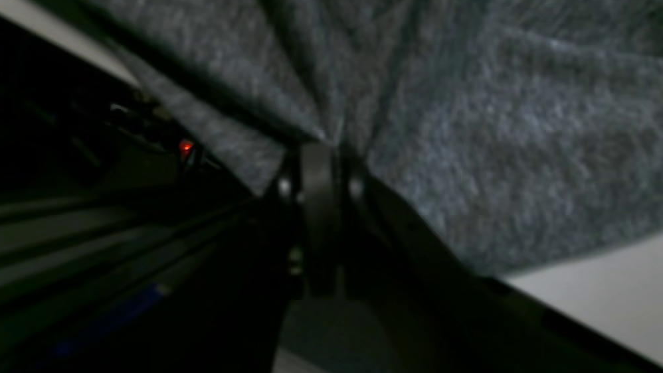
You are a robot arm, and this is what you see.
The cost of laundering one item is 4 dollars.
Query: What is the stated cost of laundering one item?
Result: The stated cost of laundering one item is 4 dollars.
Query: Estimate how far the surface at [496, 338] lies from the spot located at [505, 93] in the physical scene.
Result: 0.090 metres.
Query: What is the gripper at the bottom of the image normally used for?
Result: It is normally used for grasping and holding objects.
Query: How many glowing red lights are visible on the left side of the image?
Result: One
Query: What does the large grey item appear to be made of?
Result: Soft fabric
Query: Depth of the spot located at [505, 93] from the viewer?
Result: 0.119 metres.
